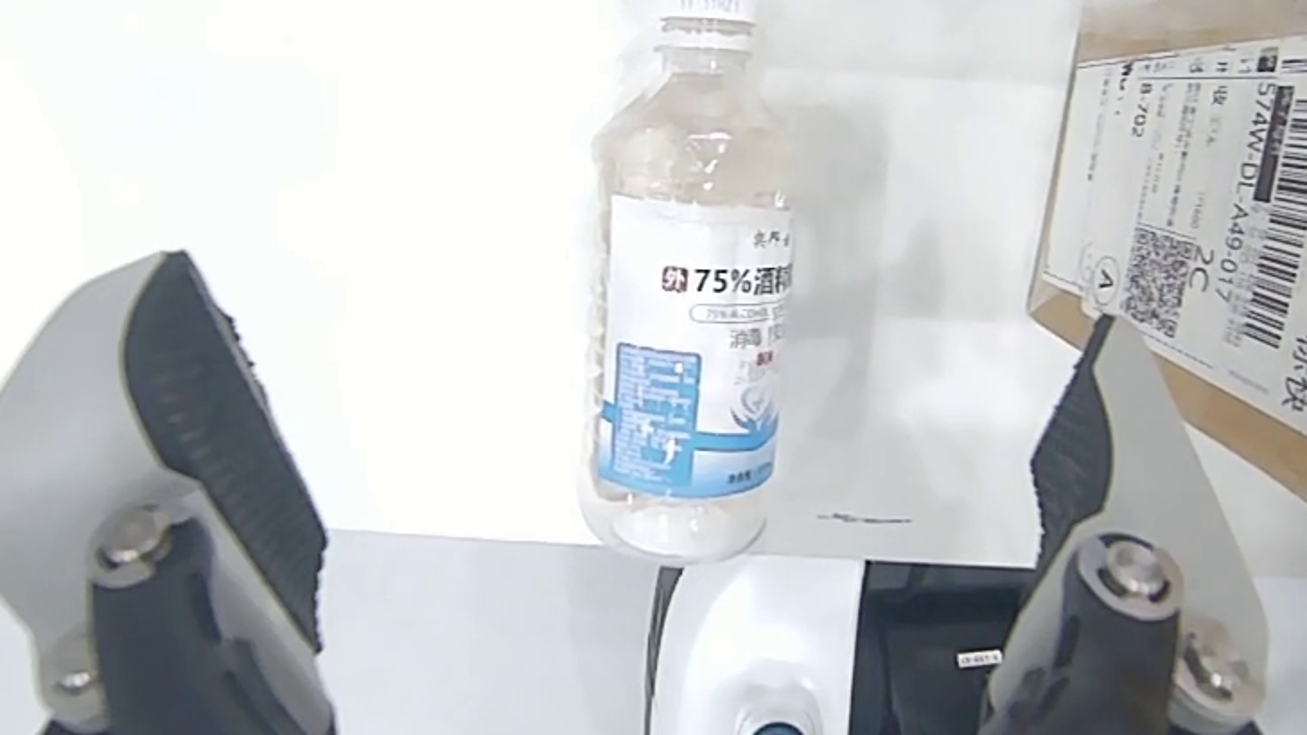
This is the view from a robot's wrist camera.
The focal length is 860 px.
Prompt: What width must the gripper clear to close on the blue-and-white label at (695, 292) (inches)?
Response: Around 2.0 inches.

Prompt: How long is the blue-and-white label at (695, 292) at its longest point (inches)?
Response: Around 3.5 inches.

